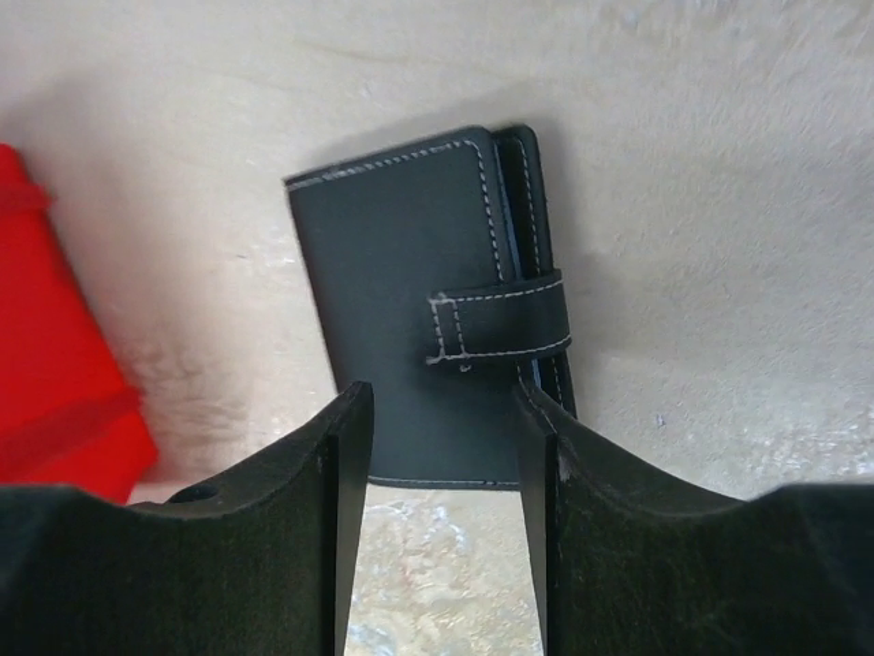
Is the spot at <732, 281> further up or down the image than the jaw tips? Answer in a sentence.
The spot at <732, 281> is further up in the image.
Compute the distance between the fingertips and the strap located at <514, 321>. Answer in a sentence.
The strap located at <514, 321> lies roughly 2.8 cm from the fingertips.
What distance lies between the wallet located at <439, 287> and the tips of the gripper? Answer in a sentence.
The wallet located at <439, 287> is located 3.0 cm from the end effector's fingertips.
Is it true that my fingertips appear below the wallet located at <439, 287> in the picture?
Yes.
